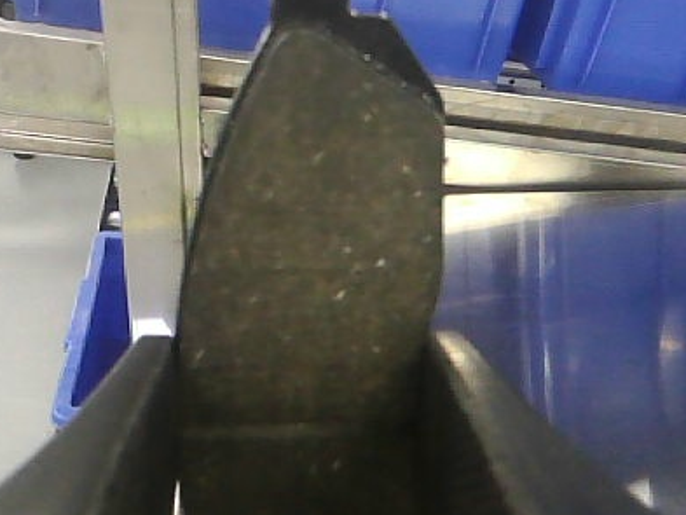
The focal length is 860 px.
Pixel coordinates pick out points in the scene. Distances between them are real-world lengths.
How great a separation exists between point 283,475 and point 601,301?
47.7 centimetres

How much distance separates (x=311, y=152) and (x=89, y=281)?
38.95 inches

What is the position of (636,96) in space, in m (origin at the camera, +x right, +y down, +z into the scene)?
(0.262, -0.144, 0.776)

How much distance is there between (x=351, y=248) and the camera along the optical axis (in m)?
0.12

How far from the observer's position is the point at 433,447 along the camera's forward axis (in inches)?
4.47

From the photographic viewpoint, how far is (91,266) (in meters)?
1.08

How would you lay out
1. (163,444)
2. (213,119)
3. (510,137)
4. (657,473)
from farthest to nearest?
1. (510,137)
2. (213,119)
3. (657,473)
4. (163,444)

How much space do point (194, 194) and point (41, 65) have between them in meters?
0.15

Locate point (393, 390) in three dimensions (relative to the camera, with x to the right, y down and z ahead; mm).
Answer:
(7, 18, 117)

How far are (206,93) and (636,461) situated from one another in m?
0.41

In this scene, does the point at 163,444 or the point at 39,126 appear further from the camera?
the point at 39,126

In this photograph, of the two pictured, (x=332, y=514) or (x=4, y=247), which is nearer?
(x=332, y=514)

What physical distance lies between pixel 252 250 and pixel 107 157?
23.75 inches

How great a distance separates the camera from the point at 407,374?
11.9 cm

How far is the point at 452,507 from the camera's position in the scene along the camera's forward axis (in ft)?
0.35

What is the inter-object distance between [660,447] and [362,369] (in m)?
0.38

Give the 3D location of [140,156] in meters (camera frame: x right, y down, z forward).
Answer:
(-0.150, -0.075, 0.627)

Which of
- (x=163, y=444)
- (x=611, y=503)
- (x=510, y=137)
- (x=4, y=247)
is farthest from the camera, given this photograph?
(x=4, y=247)

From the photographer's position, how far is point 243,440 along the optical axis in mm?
114

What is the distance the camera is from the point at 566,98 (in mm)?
719

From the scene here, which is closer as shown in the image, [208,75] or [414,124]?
[414,124]

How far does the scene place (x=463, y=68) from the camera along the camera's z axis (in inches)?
30.92

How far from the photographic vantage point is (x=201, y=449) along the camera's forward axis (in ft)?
0.37
